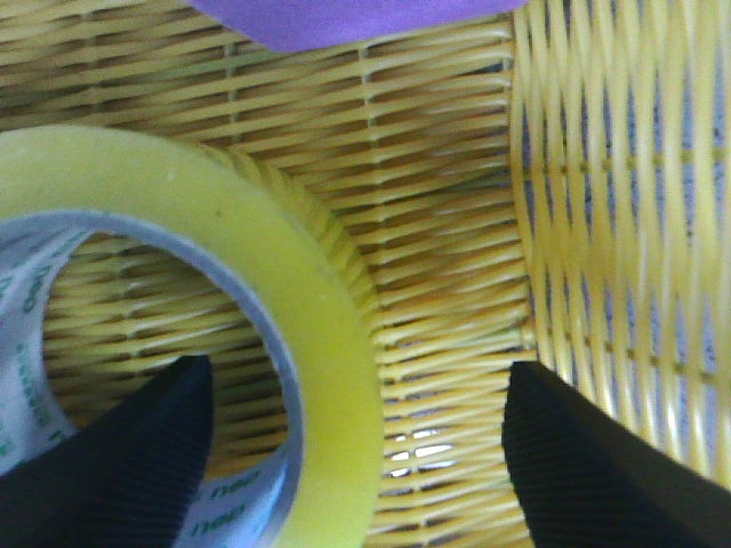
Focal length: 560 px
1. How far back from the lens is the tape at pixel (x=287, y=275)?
From the viewpoint of this photo, the tape at pixel (x=287, y=275) is 10.3 cm away.
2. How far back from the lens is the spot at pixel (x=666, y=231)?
From the viewpoint of this photo, the spot at pixel (x=666, y=231) is 11.4 cm away.
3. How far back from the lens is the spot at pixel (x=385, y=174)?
From the viewpoint of this photo, the spot at pixel (x=385, y=174) is 14.8 cm away.
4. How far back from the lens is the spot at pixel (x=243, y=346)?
From the viewpoint of this photo, the spot at pixel (x=243, y=346) is 15.4 cm away.
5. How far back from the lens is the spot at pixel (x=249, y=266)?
From the viewpoint of this photo, the spot at pixel (x=249, y=266) is 10.3 cm away.
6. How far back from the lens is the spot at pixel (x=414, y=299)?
From the viewpoint of this photo, the spot at pixel (x=414, y=299) is 15.3 cm away.
